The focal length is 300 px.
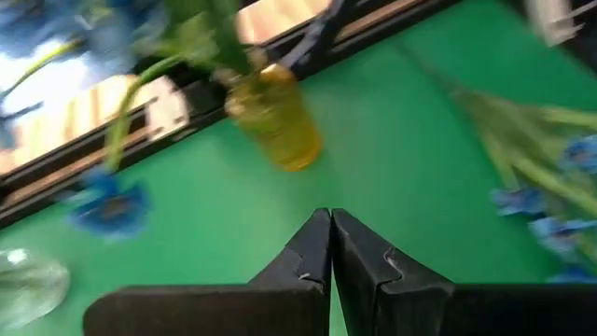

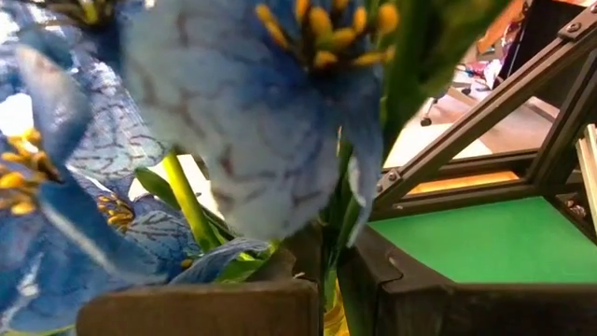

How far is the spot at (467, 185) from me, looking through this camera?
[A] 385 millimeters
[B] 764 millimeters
[A] 385 millimeters
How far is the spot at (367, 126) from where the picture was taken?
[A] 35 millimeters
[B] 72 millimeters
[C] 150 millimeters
[B] 72 millimeters
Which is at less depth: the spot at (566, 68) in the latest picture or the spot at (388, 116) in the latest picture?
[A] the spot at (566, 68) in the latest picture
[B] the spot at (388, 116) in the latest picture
[B] the spot at (388, 116) in the latest picture
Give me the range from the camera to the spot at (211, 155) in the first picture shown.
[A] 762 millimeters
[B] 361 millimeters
[B] 361 millimeters
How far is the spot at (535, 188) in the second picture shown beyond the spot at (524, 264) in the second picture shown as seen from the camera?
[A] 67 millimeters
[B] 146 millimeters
[A] 67 millimeters
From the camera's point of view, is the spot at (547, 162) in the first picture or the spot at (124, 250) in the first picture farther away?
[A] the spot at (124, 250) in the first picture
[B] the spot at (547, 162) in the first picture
[A] the spot at (124, 250) in the first picture
